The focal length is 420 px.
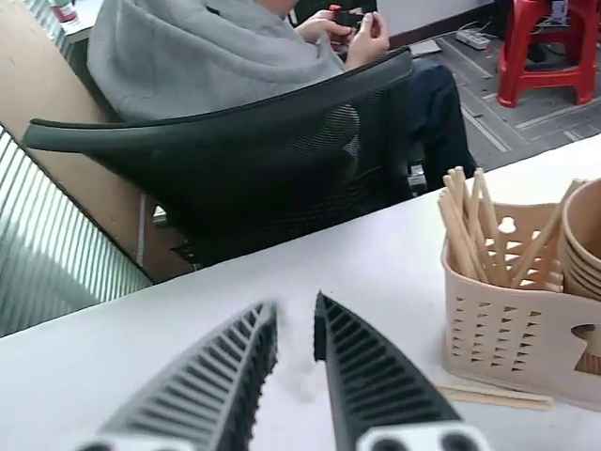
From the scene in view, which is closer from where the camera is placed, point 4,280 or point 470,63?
point 4,280

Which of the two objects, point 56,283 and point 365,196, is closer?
point 365,196

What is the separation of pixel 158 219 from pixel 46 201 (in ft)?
1.09

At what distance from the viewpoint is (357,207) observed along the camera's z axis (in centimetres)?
70.6

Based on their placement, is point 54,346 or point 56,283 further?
point 56,283

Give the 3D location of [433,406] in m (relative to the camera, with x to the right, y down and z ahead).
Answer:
(0.026, 0.036, 0.085)

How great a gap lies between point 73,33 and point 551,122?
173.1cm

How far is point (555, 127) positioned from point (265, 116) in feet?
5.04

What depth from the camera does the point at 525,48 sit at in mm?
1662

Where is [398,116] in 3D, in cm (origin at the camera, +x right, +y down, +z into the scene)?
(13.2, -14.8, 57.7)

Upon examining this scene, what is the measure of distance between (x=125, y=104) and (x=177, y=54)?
0.10 m

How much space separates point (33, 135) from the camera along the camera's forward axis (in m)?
0.49

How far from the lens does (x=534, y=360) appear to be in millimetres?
314

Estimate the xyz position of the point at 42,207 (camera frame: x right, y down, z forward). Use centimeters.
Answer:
(-56.6, -4.2, 93.3)

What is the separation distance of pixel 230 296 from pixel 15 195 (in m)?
0.62

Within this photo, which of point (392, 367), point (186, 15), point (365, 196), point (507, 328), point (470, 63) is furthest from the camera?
point (470, 63)

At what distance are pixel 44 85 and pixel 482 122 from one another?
60.13 inches

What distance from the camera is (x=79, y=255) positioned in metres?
1.02

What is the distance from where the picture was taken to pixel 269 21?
1.695ft

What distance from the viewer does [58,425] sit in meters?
0.45

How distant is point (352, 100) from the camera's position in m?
0.48

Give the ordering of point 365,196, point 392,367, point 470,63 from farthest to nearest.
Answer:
point 470,63
point 365,196
point 392,367

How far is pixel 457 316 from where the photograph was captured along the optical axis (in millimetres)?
310
